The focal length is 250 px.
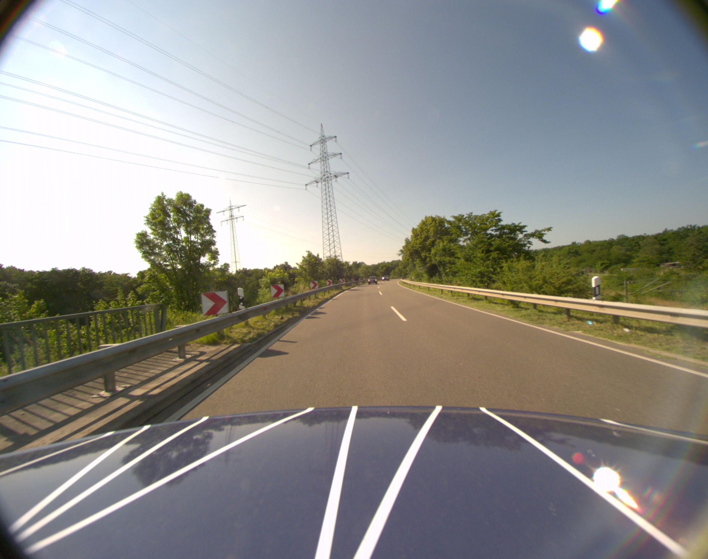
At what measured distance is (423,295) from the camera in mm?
18844

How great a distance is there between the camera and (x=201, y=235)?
50.6 feet

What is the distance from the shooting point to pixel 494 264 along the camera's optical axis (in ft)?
59.6

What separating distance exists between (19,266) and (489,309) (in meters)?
117

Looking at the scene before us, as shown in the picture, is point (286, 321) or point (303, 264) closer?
point (286, 321)

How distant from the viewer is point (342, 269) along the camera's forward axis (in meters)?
47.0

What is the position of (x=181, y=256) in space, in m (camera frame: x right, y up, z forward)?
(-8.93, 1.32, 12.80)

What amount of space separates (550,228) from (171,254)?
85.9ft

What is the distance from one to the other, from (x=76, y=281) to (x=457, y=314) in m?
100

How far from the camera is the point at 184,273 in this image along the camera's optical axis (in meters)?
12.8

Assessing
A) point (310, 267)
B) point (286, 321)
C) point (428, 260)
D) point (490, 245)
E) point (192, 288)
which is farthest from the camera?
point (428, 260)

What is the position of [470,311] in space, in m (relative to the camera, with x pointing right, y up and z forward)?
(4.78, -1.23, 10.32)

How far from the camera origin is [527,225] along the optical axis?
21.4 meters

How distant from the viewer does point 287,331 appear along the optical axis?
7.86 metres

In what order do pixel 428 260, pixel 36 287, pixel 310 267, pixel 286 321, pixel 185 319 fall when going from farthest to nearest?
pixel 36 287 > pixel 428 260 > pixel 310 267 > pixel 185 319 > pixel 286 321

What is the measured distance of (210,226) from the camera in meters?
15.5

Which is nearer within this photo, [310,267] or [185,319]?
[185,319]

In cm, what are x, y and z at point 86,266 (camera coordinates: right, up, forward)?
(-7989, 477, 7388)

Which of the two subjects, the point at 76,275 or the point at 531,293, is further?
the point at 76,275

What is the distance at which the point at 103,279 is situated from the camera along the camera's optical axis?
7719cm

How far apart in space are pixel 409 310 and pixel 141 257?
1352 cm

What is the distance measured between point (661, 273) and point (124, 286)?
149 metres

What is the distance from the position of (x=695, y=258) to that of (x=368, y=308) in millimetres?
101545
